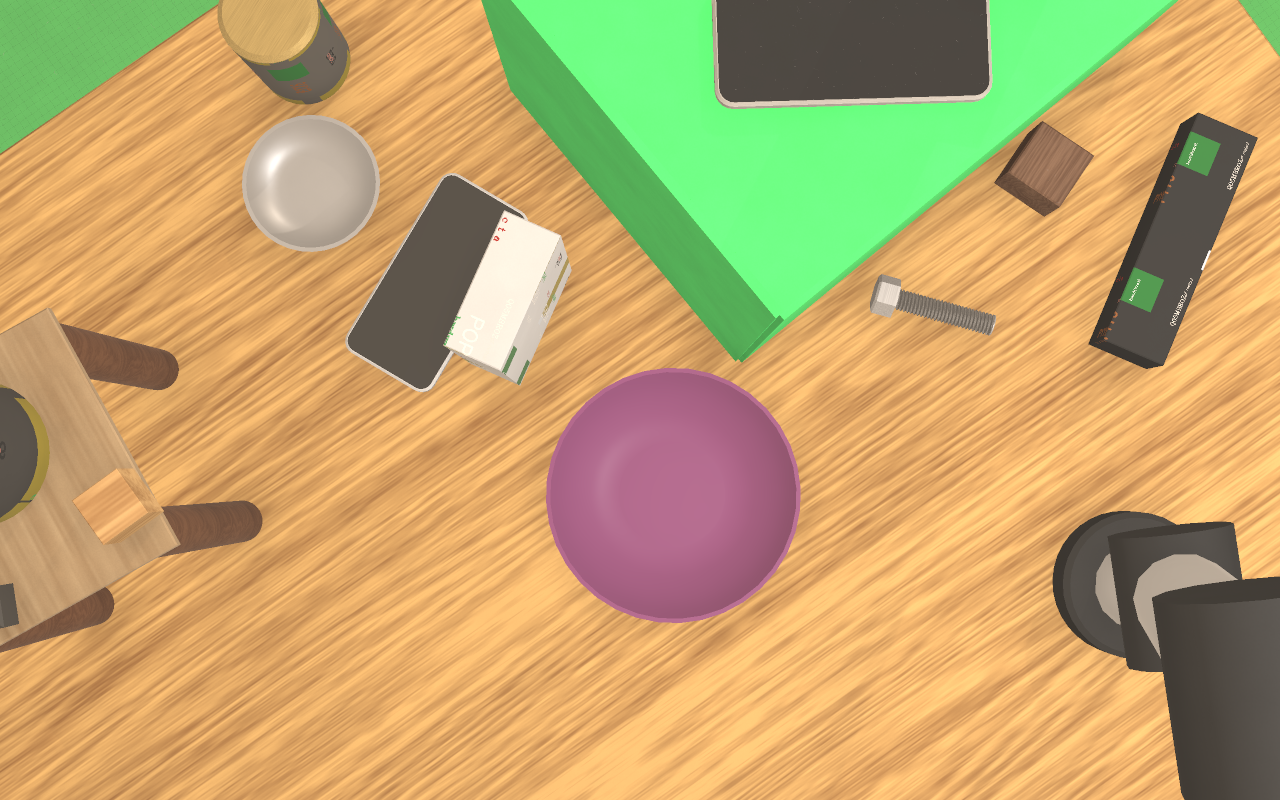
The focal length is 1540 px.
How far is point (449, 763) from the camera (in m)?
1.101
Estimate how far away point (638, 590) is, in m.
1.087
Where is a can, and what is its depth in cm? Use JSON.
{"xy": [288, 46], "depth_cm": 100.1}
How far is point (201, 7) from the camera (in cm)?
198.2
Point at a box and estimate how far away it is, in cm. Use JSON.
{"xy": [1173, 241], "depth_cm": 108.2}
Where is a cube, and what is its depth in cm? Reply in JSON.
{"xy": [117, 505], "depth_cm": 85.2}
